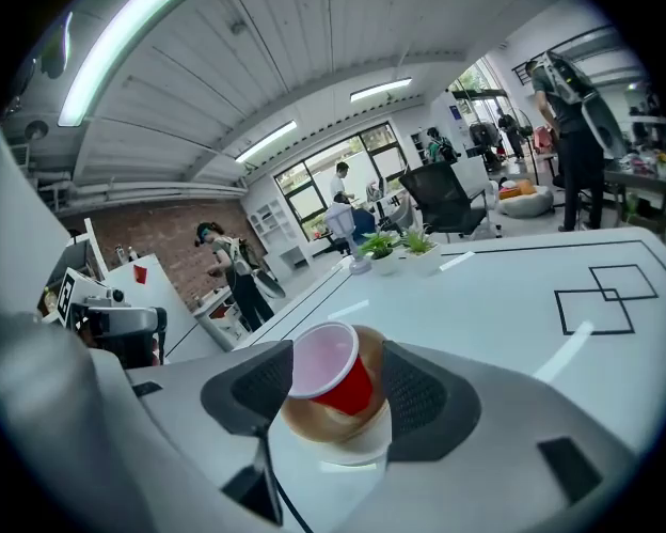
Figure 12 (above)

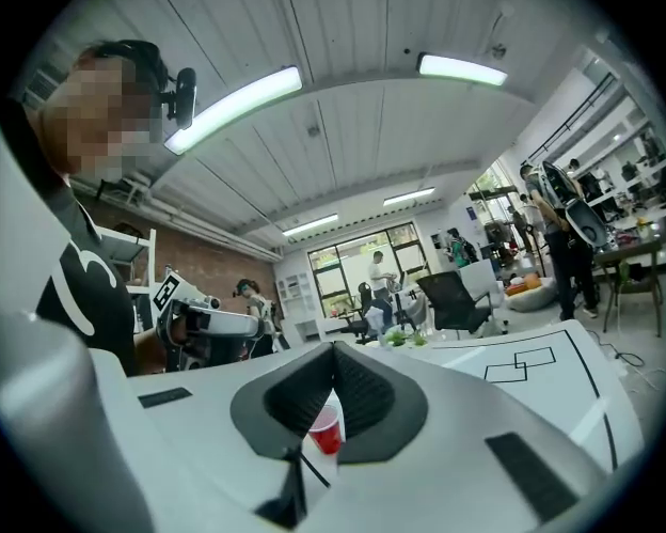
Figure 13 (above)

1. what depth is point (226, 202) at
roughly 227 cm
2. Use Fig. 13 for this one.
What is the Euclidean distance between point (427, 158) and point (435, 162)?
roughly 33 cm
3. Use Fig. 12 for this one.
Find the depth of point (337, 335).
roughly 14 cm
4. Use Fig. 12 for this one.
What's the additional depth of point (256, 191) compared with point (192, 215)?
roughly 159 cm
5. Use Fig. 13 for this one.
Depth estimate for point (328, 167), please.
roughly 229 cm
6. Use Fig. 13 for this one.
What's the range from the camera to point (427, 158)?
roughly 243 cm
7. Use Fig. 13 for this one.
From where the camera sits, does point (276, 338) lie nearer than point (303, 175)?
yep
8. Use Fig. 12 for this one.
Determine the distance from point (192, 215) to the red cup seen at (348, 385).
roughly 359 cm
